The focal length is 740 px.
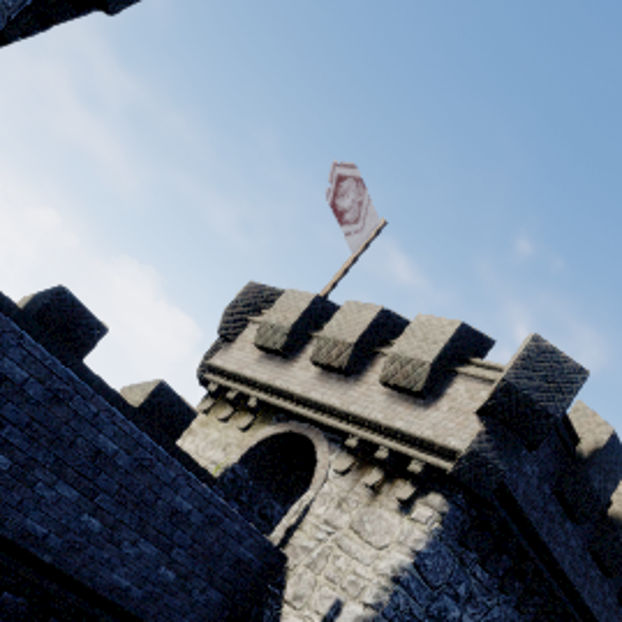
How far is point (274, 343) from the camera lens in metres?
19.6

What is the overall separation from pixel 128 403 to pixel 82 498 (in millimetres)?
4382

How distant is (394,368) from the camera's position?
16.0m

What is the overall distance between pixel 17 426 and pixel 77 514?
1784 millimetres

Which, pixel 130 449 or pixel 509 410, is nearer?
pixel 130 449

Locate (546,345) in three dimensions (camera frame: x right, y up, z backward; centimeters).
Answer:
(457, -72, -1404)

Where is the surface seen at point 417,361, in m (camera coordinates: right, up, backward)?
(2.28, -1.15, -15.60)

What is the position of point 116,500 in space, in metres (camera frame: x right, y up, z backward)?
(-3.26, -3.27, -12.50)

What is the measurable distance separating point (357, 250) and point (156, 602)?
13.0 m

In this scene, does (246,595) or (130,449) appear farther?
(246,595)

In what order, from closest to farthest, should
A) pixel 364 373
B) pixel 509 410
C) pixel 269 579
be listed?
pixel 509 410 < pixel 269 579 < pixel 364 373

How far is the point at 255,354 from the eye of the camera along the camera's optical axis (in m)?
20.3

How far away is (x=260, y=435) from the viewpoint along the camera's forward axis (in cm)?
1833

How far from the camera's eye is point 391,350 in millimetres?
16309

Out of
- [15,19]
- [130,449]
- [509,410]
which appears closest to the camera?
[15,19]

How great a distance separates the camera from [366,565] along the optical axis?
13.6 meters

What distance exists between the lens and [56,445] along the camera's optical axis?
11843mm

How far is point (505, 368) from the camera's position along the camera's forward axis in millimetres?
14525

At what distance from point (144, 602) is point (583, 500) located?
29.7 ft

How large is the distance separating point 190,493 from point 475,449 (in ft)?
17.5

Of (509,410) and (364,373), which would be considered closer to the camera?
(509,410)

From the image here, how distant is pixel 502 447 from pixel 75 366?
8762 millimetres

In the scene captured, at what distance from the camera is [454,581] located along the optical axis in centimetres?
1384
